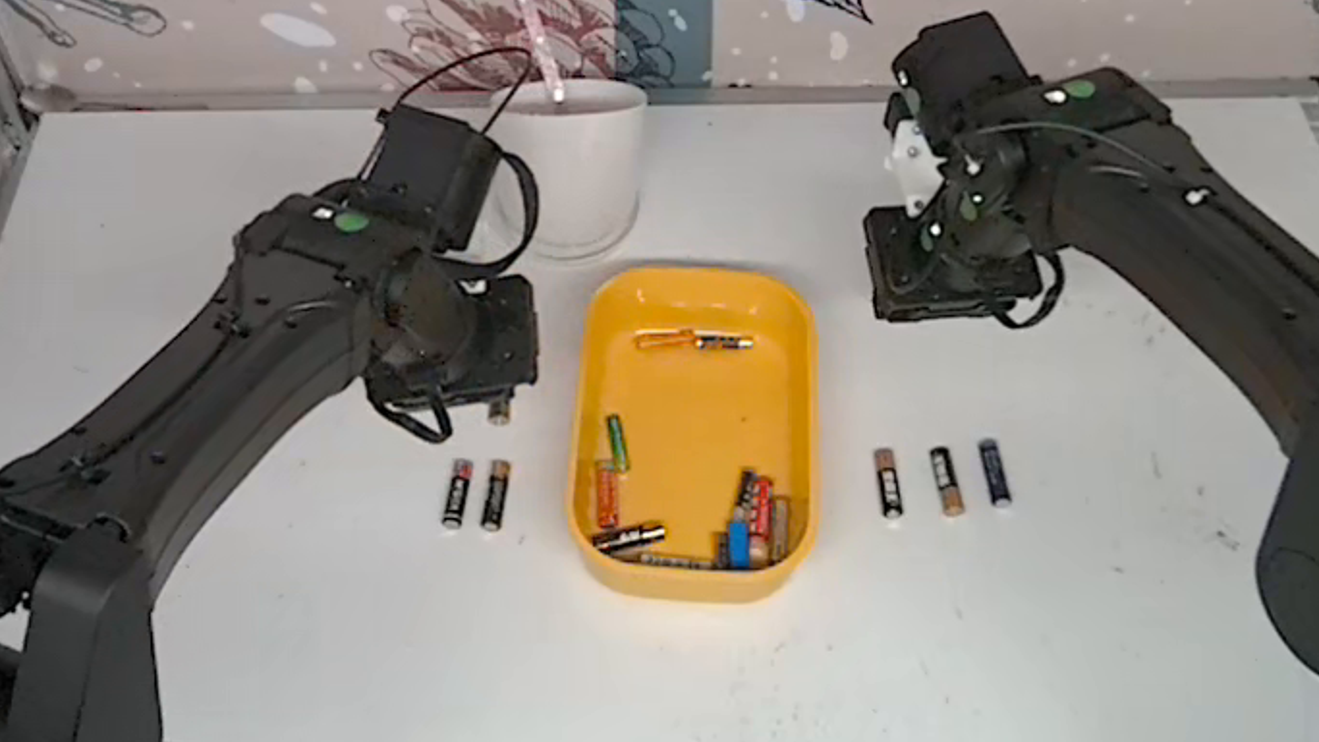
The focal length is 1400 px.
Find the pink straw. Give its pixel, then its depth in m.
(543, 62), 1.099 m
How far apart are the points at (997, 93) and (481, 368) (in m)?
0.33
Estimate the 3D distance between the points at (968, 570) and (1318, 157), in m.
0.53
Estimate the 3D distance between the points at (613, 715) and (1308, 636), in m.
0.46
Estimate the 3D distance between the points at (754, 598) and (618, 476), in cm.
12.8
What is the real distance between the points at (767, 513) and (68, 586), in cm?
58.4
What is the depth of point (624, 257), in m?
1.12
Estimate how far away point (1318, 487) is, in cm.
53.4
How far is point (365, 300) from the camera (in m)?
0.63
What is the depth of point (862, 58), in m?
1.26
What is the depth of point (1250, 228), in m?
0.61
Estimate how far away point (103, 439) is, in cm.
51.7
